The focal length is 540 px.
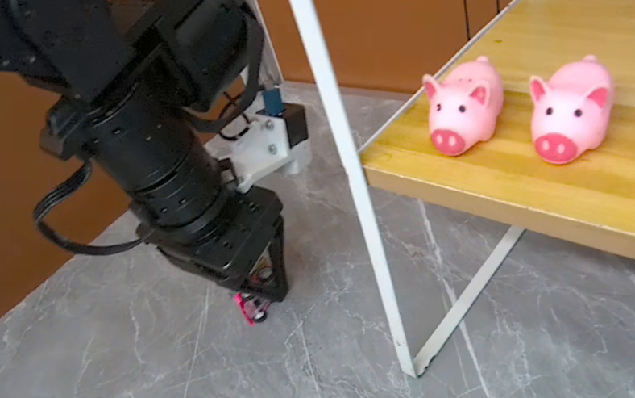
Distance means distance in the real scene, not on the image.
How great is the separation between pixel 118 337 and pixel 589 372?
0.392m

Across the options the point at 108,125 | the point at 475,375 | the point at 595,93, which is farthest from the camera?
the point at 475,375

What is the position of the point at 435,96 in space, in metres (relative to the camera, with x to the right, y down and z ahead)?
(0.056, -0.043, 0.255)

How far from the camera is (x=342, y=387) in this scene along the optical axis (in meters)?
0.375

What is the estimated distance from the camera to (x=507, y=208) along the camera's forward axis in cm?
22.1

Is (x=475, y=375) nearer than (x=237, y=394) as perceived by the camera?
Yes

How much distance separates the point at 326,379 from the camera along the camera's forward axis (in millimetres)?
384

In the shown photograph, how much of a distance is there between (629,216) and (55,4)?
26.3 centimetres

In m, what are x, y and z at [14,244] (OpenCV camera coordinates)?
(-0.327, 0.052, 0.642)

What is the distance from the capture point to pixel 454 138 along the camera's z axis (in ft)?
0.811

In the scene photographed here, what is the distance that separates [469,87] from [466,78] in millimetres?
12

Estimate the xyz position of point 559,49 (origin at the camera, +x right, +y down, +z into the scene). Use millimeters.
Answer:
(137, -77, 304)

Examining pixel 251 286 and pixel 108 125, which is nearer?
pixel 108 125

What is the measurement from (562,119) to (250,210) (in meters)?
0.231

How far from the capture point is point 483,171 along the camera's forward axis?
9.47 inches

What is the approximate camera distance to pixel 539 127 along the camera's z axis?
22.4cm

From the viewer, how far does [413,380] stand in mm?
359

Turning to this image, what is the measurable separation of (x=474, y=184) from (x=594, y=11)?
0.538ft

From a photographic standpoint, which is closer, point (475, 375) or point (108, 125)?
point (108, 125)

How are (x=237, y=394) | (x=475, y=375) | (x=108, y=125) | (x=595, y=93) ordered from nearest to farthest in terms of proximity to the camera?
(x=595, y=93), (x=108, y=125), (x=475, y=375), (x=237, y=394)

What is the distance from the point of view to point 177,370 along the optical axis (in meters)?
0.441

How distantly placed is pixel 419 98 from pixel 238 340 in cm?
24.2

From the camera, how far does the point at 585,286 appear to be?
14.61 inches
